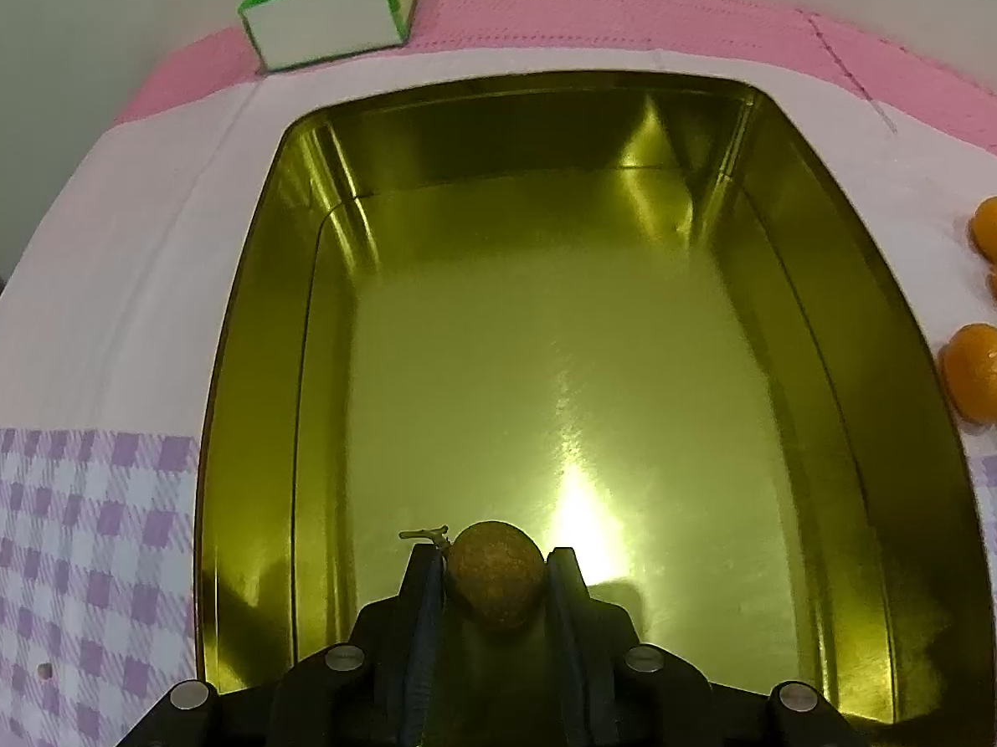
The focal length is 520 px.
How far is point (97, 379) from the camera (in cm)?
17.0
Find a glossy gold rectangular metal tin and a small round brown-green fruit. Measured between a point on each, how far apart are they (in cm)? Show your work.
Glossy gold rectangular metal tin: at (598, 311), depth ≈ 16.0 cm
Small round brown-green fruit: at (495, 564), depth ≈ 11.3 cm
Difference in the image plane ≈ 7.5 cm
Depth difference = 16.0 - 11.3 = 4.7 cm
Distance = √(difference in the image plane² + depth difference²) = √(7.5² + 4.7²) = 8.9 cm
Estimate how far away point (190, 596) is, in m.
0.134
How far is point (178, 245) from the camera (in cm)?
19.3
